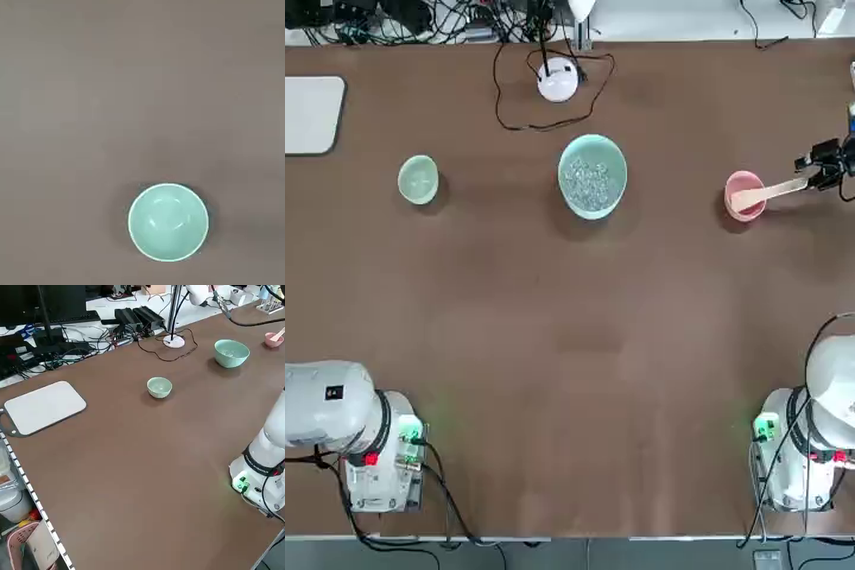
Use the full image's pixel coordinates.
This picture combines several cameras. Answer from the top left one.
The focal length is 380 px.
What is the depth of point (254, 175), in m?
0.615
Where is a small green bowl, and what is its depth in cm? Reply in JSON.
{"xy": [169, 221], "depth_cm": 61.6}
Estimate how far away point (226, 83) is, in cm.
60.2
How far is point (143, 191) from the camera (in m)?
0.591
